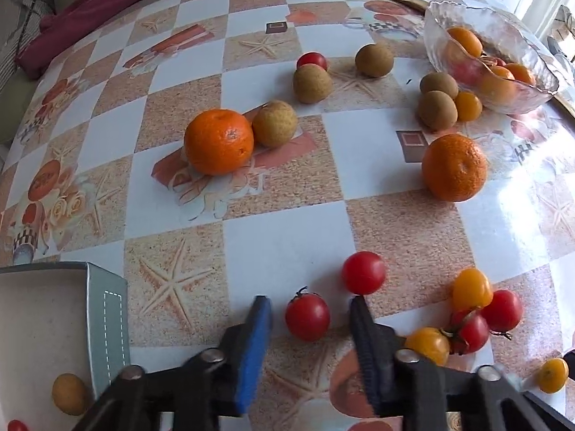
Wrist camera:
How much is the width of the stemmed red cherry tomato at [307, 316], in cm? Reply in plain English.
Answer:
The breadth of the stemmed red cherry tomato at [307, 316] is about 2.0 centimeters.
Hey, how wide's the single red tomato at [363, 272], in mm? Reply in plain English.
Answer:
The breadth of the single red tomato at [363, 272] is about 21 millimeters.
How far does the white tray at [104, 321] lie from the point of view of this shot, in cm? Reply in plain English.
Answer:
The distance between the lens and the white tray at [104, 321] is 10.0 centimeters.
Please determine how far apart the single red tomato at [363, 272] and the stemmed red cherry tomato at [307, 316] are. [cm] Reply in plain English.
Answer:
distance from the single red tomato at [363, 272] to the stemmed red cherry tomato at [307, 316] is roughly 3.0 centimeters
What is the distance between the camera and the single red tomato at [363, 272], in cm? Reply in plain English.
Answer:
Measured from the camera, the single red tomato at [363, 272] is 11.8 centimeters away.
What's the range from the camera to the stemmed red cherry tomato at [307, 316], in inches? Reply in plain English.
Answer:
The stemmed red cherry tomato at [307, 316] appears at a camera distance of 4.3 inches.
